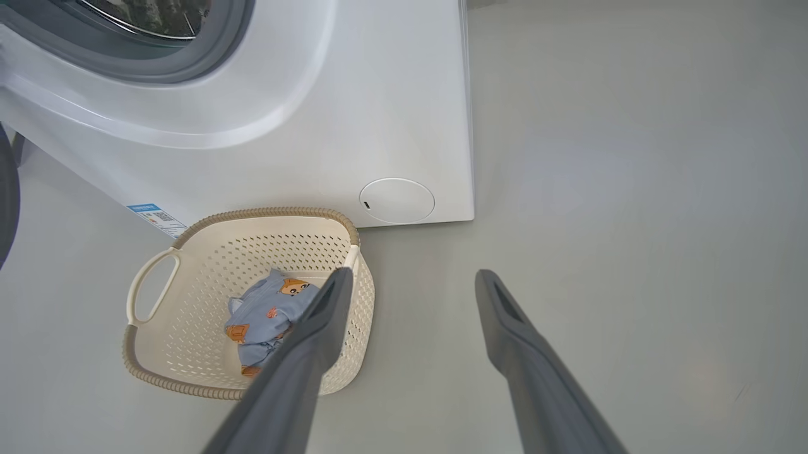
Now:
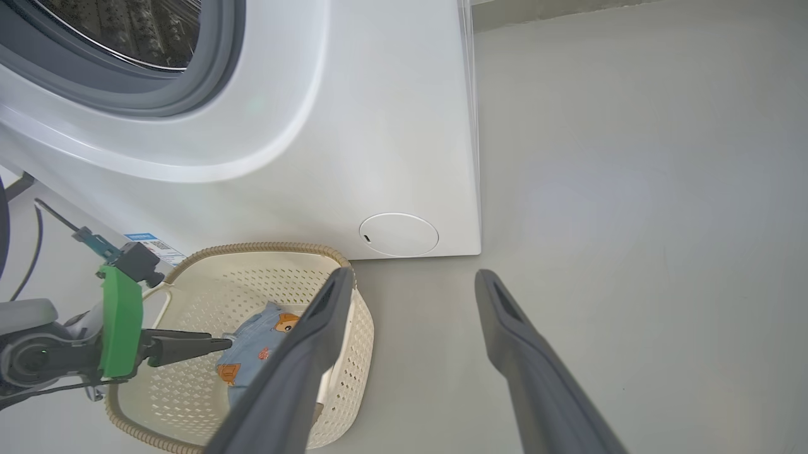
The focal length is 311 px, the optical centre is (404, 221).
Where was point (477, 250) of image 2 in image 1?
[470, 216]
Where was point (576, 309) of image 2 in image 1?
[562, 268]
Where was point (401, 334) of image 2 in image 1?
[400, 294]
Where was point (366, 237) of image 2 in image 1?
[366, 204]
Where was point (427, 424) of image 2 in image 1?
[425, 373]
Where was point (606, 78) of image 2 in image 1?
[597, 52]
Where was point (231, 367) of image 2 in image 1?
[240, 327]
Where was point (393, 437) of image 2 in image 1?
[394, 385]
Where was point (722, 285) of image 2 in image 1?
[697, 245]
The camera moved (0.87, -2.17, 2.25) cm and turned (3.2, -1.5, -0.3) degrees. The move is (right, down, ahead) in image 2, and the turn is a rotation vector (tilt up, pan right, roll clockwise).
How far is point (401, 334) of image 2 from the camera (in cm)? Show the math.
Same point in image 1: (400, 294)
Lens distortion: small
Without the rotation = (400, 294) rotated by (-3.2, 1.5, 0.3) degrees = (408, 313)
Parallax in y = 313 - 334 = -21 px
Pixels from centre = 313 - 221 = 92 px
Depth = (focal length * move down - pixels from centre * move ahead) / parallax = (311 * (-2.17) - 92 * 2.25) / (-21) = (-674.87 - 207) / (-21) = -881.87 / (-21) = 42.0 cm
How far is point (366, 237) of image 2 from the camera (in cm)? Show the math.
Same point in image 1: (366, 204)
Lens distortion: small
Without the rotation = (366, 204) rotated by (-3.2, 1.5, 0.3) degrees = (374, 221)
Parallax in y = 221 - 237 = -16 px
Pixels from centre = 221 - 221 = 0 px
Depth = (focal length * move down - pixels from centre * move ahead) / parallax = (311 * (-2.17) - 0 * 2.25) / (-16) = (-674.87 - 0) / (-16) = -674.87 / (-16) = 42.2 cm
